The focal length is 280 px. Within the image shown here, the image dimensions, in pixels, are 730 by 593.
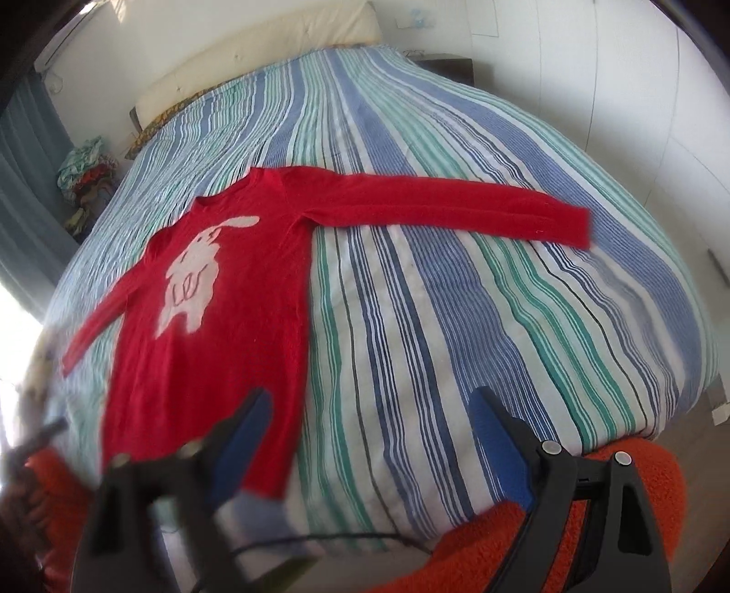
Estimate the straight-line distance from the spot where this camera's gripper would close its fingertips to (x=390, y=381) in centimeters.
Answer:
8.2

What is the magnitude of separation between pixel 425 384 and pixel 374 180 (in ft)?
0.960

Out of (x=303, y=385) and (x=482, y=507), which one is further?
(x=303, y=385)

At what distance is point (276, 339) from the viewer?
252mm

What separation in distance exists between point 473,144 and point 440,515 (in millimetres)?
472

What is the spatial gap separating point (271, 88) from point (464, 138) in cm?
123.6

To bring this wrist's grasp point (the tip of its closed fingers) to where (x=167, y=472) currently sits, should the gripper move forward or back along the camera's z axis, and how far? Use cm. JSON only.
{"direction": "back", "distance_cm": 7.3}

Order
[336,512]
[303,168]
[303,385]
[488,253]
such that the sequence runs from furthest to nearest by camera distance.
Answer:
[303,168]
[488,253]
[303,385]
[336,512]

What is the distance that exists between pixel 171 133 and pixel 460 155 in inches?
65.70

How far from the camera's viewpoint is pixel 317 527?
0.160 metres

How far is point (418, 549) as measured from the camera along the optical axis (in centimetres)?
14.6

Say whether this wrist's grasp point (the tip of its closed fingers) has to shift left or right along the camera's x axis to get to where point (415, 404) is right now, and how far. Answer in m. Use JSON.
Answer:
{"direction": "right", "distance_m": 0.032}

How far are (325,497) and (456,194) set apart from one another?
0.341 m

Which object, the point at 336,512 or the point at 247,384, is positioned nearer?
the point at 336,512

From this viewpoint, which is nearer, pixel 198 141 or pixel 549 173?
pixel 549 173

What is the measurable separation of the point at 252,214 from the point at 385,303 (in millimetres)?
269

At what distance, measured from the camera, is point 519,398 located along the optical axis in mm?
167

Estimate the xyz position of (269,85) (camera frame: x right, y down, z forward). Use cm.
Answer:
(-51.7, -117.1, 102.0)

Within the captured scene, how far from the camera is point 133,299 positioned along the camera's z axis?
0.363m

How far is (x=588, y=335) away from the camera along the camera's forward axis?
0.567 ft

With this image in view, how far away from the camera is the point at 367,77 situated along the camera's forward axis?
2.845 feet

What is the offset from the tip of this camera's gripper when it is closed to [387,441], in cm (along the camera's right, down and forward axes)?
(1.1, 5.4, 5.3)

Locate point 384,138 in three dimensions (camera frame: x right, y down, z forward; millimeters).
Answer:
(26, -312, 435)

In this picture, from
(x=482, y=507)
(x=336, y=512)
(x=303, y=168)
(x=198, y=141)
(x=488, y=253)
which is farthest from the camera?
(x=198, y=141)

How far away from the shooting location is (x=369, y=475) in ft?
0.565

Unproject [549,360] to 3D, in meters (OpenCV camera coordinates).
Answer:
(0.132, 0.036, 0.175)

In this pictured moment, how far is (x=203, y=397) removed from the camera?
228 millimetres
